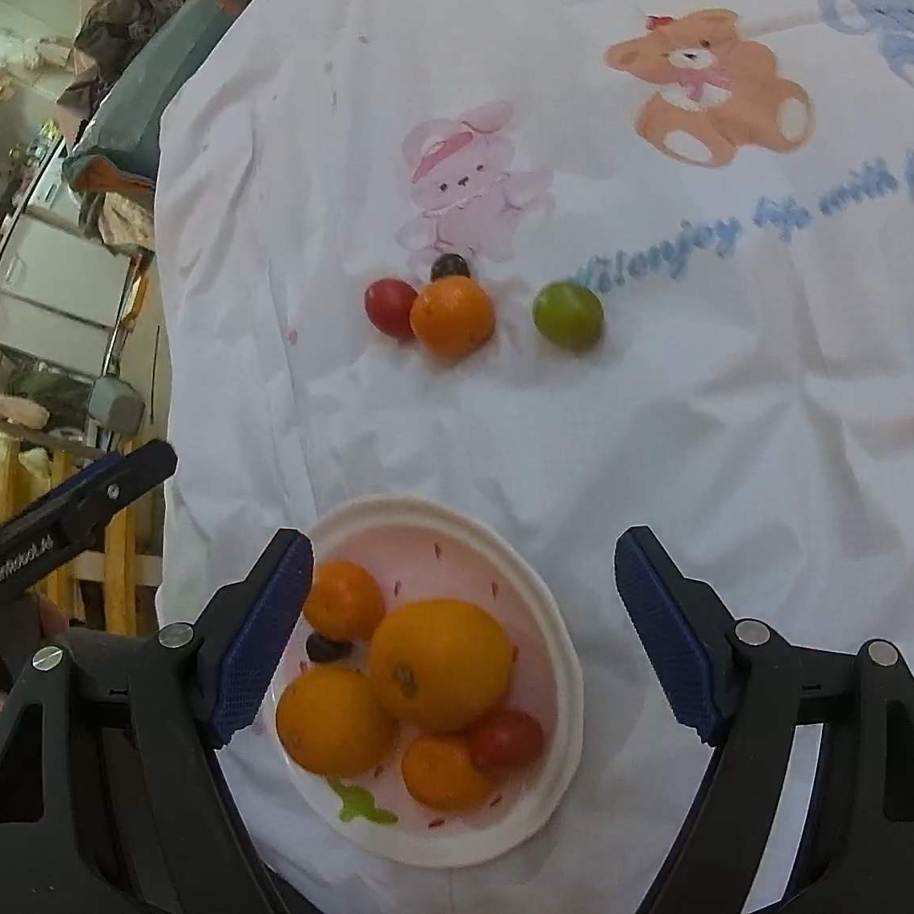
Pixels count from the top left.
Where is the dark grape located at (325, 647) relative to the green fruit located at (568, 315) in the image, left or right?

Left.

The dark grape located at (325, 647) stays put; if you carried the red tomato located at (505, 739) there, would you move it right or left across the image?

Left.

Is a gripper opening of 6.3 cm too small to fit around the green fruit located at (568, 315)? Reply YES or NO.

NO.

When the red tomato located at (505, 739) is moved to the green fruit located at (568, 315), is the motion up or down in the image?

Up.

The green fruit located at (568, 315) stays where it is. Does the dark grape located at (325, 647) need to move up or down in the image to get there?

Up.

